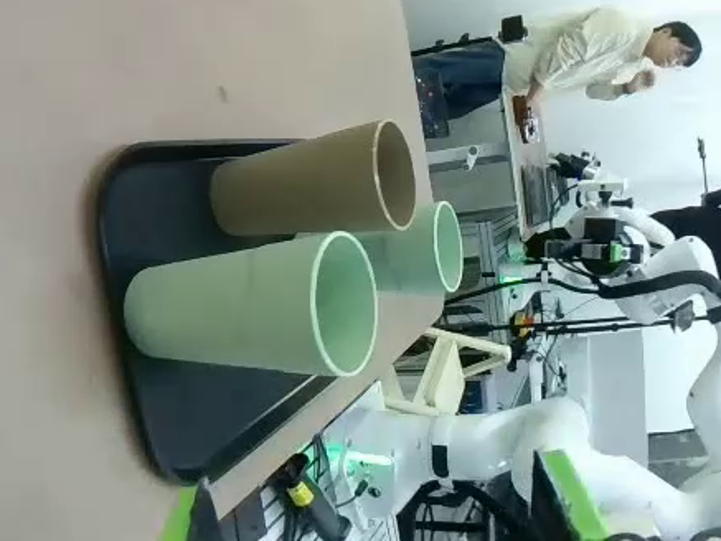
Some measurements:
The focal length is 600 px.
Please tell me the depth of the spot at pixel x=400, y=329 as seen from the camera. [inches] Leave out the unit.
34.9
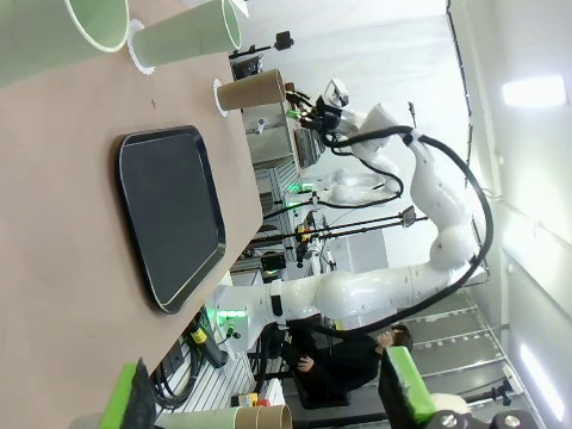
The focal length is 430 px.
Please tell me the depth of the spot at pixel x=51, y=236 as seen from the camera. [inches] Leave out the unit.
15.1
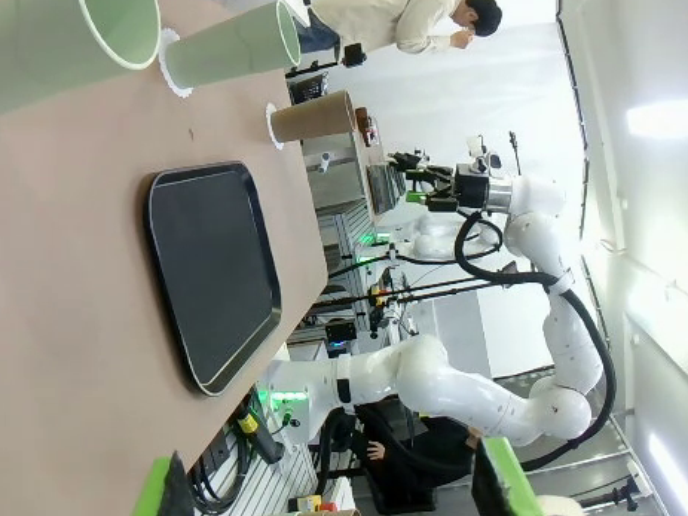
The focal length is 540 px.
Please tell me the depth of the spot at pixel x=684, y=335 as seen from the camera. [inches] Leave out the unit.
124.4
